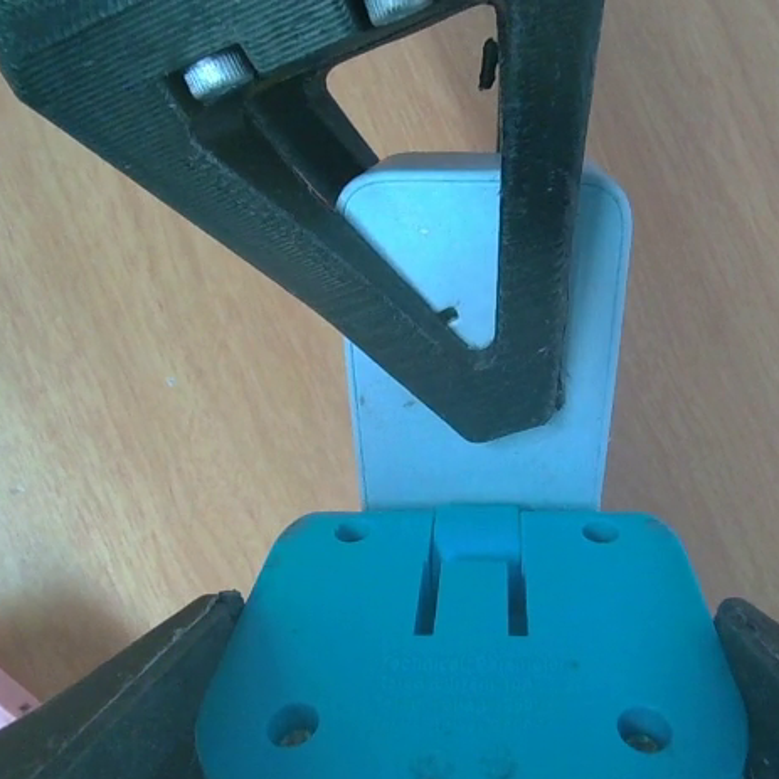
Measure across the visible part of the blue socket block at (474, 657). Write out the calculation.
Real size ≈ 6.4 cm
Opposite edges: (224, 657), (722, 657)
Size in pixels = 722 − 224 = 498 px
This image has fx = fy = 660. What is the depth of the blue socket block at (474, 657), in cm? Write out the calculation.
Depth = focal length × real size / size in pixels = 660 × 6.4 / 498 = 8.5 cm
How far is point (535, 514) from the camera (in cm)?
11.2
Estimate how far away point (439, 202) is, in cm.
9.2
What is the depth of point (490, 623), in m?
0.089
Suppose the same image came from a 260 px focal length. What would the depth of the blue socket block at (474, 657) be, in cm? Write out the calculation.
Depth = focal length × real size / size in pixels = 260 × 6.4 / 498 = 3.3 cm
